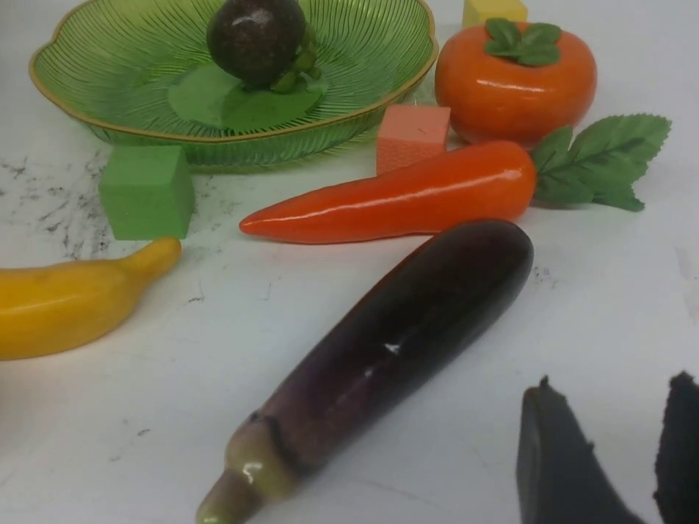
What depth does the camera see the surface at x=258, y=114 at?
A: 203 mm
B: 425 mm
B
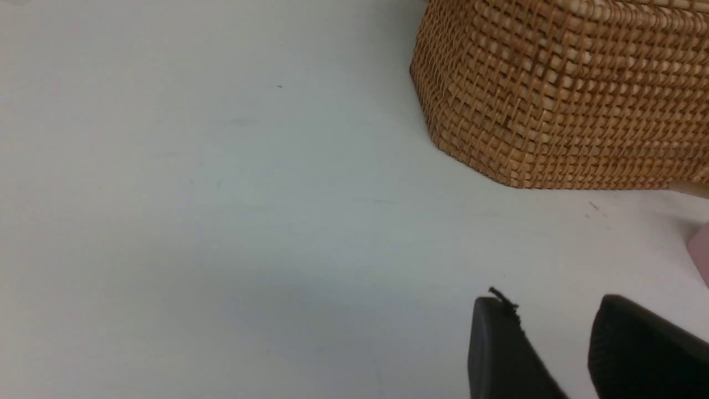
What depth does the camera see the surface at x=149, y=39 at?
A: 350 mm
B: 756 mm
A
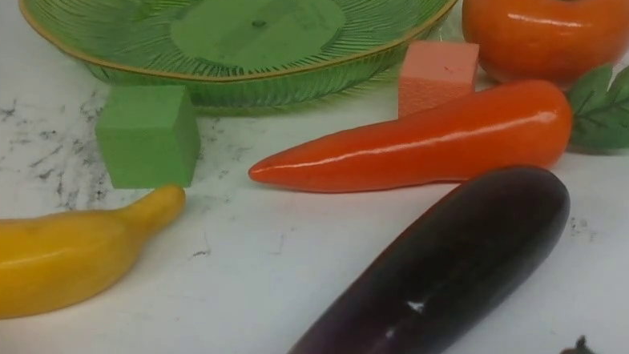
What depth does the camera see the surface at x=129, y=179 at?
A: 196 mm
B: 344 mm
B
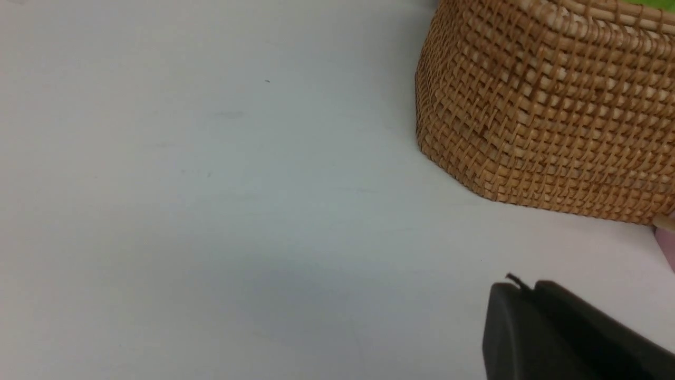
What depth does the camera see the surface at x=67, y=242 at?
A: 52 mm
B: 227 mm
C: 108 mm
B
